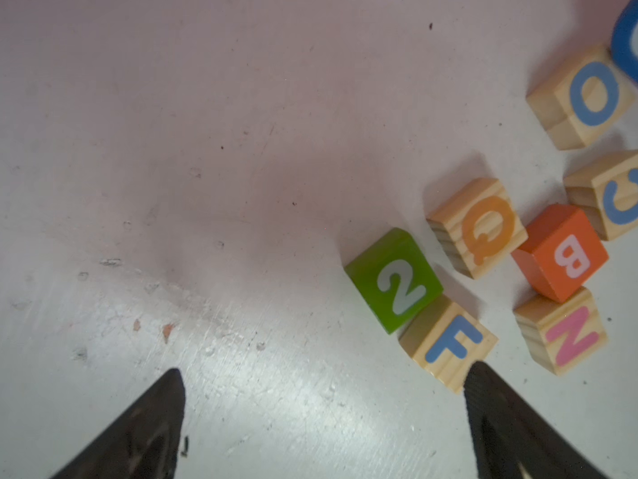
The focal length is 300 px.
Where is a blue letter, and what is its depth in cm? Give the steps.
Pixel: (597, 70)
Edge pixels: (575, 75), (613, 113)
Apparent size = √((613 − 575)² + (113 − 75)²) = 54 px
Real size ≈ 2.4 cm
Distance from the camera = focal length × real size ÷ apparent size = 300 × 2.4 ÷ 54 = 13.3 cm
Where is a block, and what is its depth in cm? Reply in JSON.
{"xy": [477, 227], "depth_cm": 12.7}
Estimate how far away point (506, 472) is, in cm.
7.8
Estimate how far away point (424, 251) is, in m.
0.140
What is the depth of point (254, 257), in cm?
13.0
